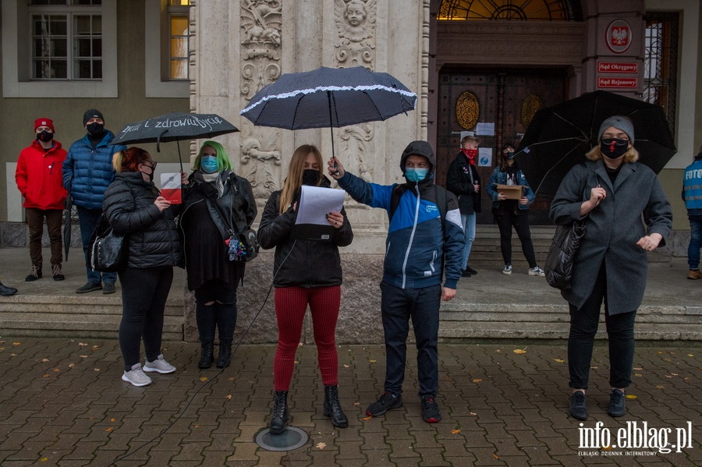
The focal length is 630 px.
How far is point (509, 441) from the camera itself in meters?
4.12

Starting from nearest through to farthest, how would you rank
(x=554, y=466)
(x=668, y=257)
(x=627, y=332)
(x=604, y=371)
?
(x=554, y=466) < (x=627, y=332) < (x=604, y=371) < (x=668, y=257)

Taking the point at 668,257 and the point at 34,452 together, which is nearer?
the point at 34,452

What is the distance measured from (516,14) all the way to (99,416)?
357 inches

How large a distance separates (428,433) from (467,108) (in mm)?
7603

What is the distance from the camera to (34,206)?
743 cm

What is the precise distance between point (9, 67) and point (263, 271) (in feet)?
23.1

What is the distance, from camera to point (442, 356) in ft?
19.7

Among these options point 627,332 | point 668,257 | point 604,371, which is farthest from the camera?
point 668,257

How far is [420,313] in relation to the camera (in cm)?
448

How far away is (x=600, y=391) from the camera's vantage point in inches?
198

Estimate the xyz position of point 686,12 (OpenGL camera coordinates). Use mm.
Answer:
(5639, 3715, -10555)

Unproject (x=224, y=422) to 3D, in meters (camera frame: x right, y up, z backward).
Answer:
(-0.89, -1.33, -4.41)

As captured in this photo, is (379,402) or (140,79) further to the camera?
(140,79)

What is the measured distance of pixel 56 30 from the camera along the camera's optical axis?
35.0 feet

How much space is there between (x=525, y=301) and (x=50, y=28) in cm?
907

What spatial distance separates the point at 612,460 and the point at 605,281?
1.24 m

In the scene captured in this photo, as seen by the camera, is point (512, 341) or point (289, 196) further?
point (512, 341)

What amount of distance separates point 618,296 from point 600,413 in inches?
35.0

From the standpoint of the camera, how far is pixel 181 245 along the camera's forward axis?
17.5 feet

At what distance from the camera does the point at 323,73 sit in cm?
403

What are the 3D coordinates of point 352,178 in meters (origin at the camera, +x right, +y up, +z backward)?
(0.01, 0.38, -4.40)

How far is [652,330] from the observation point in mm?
6406
